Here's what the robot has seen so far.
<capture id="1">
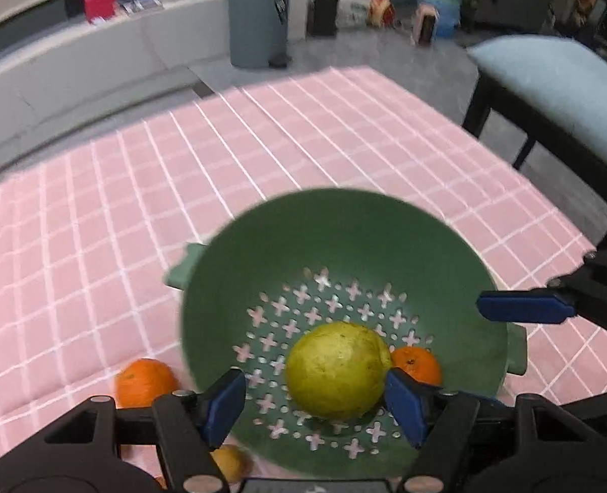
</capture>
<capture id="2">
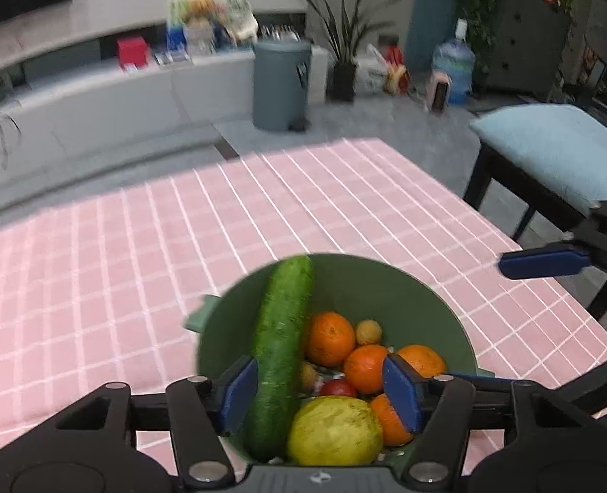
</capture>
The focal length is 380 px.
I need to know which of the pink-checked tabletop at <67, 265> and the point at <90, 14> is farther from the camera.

the point at <90, 14>

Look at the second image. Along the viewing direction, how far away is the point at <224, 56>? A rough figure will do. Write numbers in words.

one thousand five hundred thirty-one millimetres

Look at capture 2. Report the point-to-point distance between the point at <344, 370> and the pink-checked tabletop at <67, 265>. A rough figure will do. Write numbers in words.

three hundred forty-seven millimetres

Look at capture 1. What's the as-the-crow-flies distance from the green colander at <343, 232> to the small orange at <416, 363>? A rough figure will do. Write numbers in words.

one hundred sixteen millimetres

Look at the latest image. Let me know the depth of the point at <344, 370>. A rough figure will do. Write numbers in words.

two hundred ninety-six millimetres

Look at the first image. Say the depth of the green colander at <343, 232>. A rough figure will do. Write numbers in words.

two hundred ninety-three millimetres

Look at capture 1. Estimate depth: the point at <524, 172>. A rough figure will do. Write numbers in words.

one thousand one hundred twenty-three millimetres

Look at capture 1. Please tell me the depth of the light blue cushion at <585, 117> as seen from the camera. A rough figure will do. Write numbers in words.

four hundred twenty-nine millimetres

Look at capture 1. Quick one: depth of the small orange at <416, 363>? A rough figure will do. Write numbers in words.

two hundred thirty-one millimetres

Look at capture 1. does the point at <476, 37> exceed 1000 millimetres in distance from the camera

yes

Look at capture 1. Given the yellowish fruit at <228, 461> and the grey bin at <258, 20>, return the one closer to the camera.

the yellowish fruit

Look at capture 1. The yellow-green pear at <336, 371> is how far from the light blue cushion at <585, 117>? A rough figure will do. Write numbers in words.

five hundred forty-four millimetres

